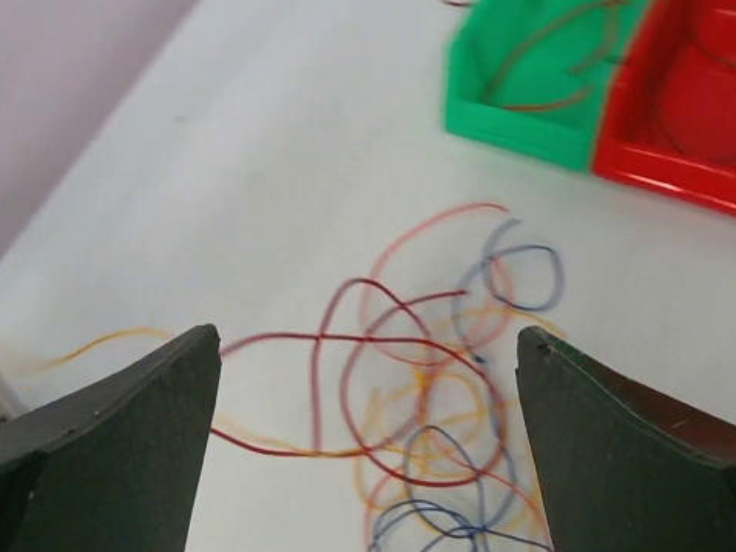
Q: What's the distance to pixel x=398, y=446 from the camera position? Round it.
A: About 43 centimeters.
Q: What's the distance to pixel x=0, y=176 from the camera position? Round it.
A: About 68 centimeters.
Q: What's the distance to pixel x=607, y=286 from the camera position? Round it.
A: About 41 centimeters.
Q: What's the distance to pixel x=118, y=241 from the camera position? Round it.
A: About 62 centimeters.
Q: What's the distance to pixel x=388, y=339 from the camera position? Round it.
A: About 46 centimeters.
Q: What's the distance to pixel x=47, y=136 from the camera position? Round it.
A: About 70 centimeters.
